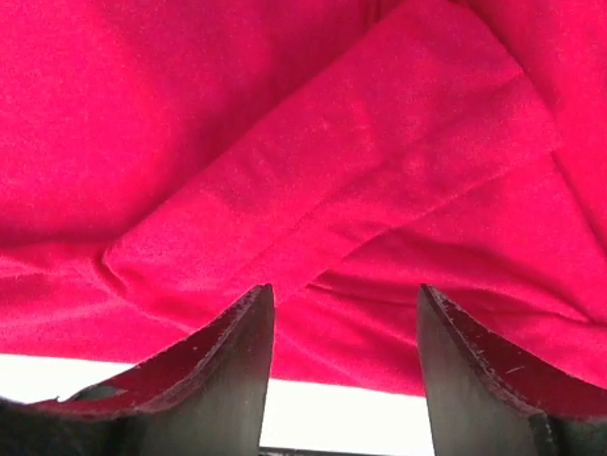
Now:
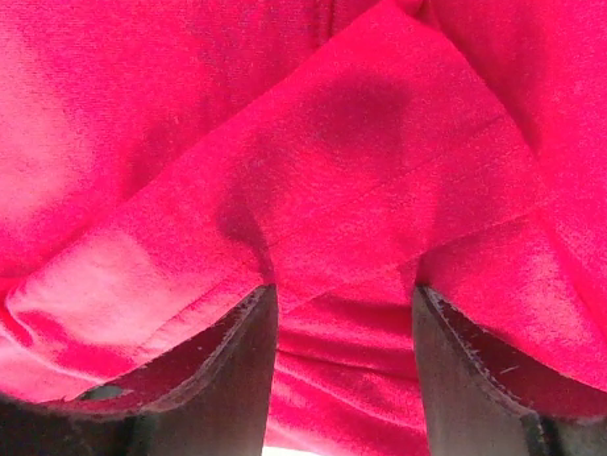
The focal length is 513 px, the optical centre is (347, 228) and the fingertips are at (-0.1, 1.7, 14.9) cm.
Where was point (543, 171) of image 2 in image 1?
[555, 121]
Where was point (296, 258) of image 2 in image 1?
[351, 208]
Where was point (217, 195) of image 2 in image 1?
[288, 154]
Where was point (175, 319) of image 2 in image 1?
[246, 268]
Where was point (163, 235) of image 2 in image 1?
[241, 191]
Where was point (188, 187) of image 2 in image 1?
[263, 149]
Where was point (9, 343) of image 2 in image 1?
[107, 294]
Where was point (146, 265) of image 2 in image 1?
[226, 219]
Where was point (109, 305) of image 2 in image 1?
[193, 256]
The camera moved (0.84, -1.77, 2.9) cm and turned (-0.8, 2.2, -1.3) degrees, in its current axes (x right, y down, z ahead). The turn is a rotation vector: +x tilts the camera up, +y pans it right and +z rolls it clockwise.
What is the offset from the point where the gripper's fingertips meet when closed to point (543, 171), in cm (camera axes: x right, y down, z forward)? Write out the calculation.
Same point in image 1: (555, 121)
Lens distortion: small
Without the rotation = (555, 121) rotated by (0.8, -2.2, 1.3) degrees = (535, 120)
Parallax in y = 120 - 171 = -51 px
Pixels from centre = 120 - 228 = -108 px
Depth = (focal length * move down - pixels from centre * move ahead) / parallax = (513 * (-1.77) - (-108) * 2.9) / (-51) = (-908.01 - (-313.2)) / (-51) = -594.81 / (-51) = 11.7 cm
Right of the camera = (x - centre x) * depth / focal length = (543 - 347) * 11.7 / 513 = 4.5 cm
Down from the camera = (y - centre y) * depth / focal length = (171 - 228) * 11.7 / 513 = -1.3 cm
From the fingertips = (right, down, depth) - fingertips = (4.5, -1.3, 11.7) - (-0.1, 1.7, 14.9) = (4.6, -3.0, -3.2) cm
Would the fingertips close on that exact spot? no
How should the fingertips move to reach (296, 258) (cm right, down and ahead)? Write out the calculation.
Same point in image 1: (351, 208)
Lens distortion: small
Without the rotation = (351, 208) rotated by (0.8, -2.2, 1.3) degrees = (332, 201)
Parallax in y = 201 - 258 = -57 px
Pixels from centre = 201 - 228 = -27 px
Depth = (focal length * move down - pixels from centre * move ahead) / parallax = (513 * (-1.77) - (-27) * 2.9) / (-57) = (-908.01 - (-78.3)) / (-57) = -829.71 / (-57) = 14.6 cm
Right of the camera = (x - centre x) * depth / focal length = (296 - 347) * 14.6 / 513 = -1.5 cm
Down from the camera = (y - centre y) * depth / focal length = (258 - 228) * 14.6 / 513 = 0.9 cm
From the fingertips = (right, down, depth) - fingertips = (-1.5, 0.9, 14.6) - (-0.1, 1.7, 14.9) = (-1.4, -0.8, -0.3) cm
Would the fingertips close on that exact spot? yes
